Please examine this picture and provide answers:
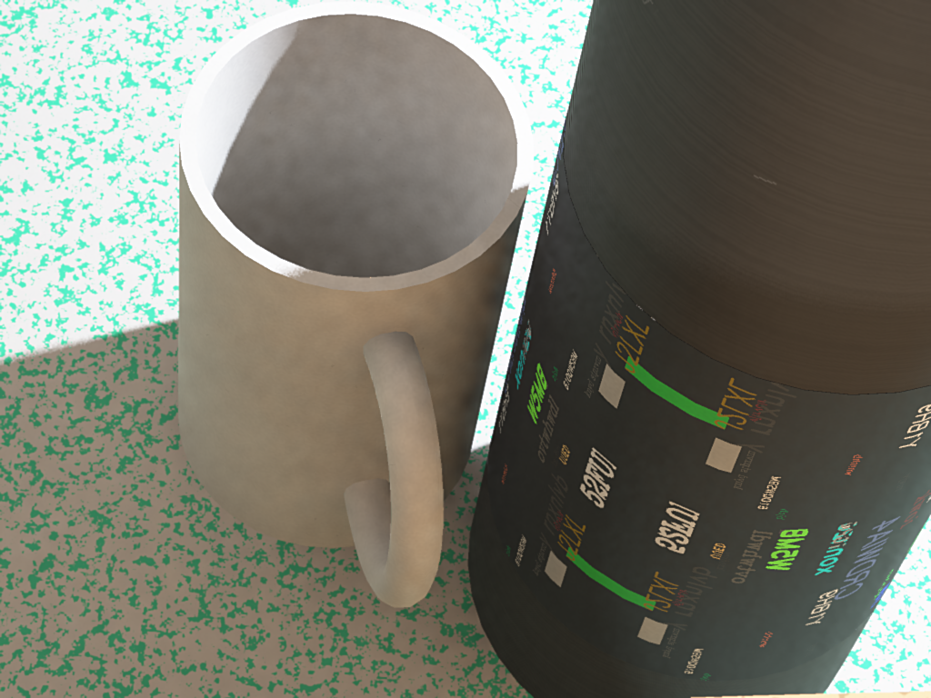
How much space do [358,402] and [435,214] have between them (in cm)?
6.1

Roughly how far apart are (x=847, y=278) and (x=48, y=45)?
293mm

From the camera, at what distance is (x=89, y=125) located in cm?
59.1

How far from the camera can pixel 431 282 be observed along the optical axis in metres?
0.45

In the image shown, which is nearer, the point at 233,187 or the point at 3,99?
the point at 233,187

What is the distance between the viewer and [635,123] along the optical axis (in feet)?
1.21

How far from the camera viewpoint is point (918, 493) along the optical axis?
438 millimetres

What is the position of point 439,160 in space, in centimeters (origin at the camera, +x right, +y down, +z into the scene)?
(-0.5, -3.9, 51.3)

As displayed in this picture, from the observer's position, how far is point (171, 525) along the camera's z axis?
0.54 meters

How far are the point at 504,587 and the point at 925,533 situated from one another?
0.11 m

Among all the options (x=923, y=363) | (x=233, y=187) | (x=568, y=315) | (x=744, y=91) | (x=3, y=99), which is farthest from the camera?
(x=3, y=99)

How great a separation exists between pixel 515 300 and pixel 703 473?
16.3 cm

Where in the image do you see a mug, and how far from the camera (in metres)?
[352,194], 0.535 metres

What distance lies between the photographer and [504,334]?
572 millimetres

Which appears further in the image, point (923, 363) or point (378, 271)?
point (378, 271)

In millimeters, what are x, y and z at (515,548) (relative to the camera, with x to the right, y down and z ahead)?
(10, 40, 493)

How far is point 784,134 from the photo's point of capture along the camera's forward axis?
0.34m

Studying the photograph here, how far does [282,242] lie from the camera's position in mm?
547
